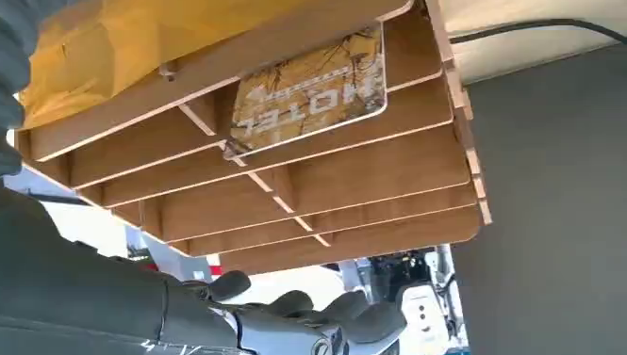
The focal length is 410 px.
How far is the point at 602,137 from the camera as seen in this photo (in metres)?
0.289

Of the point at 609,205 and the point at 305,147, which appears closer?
the point at 305,147

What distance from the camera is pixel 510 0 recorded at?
0.271 m

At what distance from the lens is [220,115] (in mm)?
184

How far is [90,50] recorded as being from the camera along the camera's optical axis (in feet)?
0.612

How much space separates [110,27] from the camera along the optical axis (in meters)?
0.181

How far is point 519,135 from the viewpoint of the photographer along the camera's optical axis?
0.316 m

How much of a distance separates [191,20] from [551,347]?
0.257 m

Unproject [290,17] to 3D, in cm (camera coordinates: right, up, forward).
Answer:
(-0.8, 5.6, 14.4)

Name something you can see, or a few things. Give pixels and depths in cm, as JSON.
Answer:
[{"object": "card", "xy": [313, 91], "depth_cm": 12.8}]

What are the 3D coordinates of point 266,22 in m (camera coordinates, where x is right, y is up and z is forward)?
(-0.017, 0.056, 0.148)

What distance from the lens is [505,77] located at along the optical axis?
0.348m

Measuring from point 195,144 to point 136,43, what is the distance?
0.163 ft

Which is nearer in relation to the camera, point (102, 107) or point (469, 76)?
point (102, 107)

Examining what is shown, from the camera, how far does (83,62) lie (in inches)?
7.42

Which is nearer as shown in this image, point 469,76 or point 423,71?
point 423,71

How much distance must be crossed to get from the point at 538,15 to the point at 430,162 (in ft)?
0.506

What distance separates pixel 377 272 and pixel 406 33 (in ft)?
6.697
